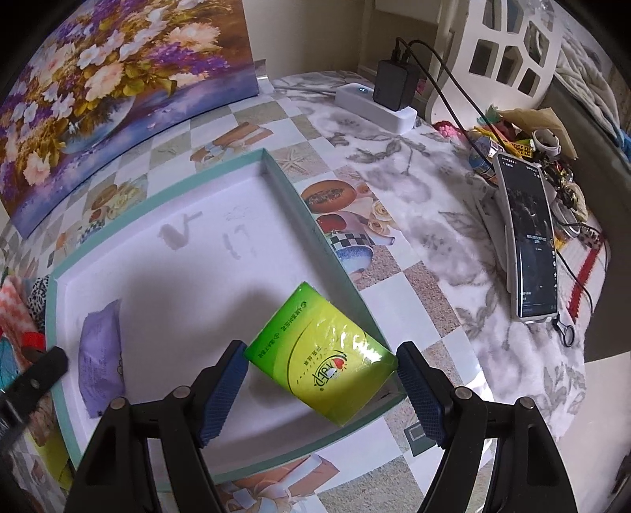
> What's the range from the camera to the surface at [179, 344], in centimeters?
About 15.5 cm
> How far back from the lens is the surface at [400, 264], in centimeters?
About 18.7 cm
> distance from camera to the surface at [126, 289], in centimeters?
About 17.0 cm
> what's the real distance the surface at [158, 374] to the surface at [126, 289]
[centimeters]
About 8.8 cm
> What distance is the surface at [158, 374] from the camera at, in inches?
About 5.7 in
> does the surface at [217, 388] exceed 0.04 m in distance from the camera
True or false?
True
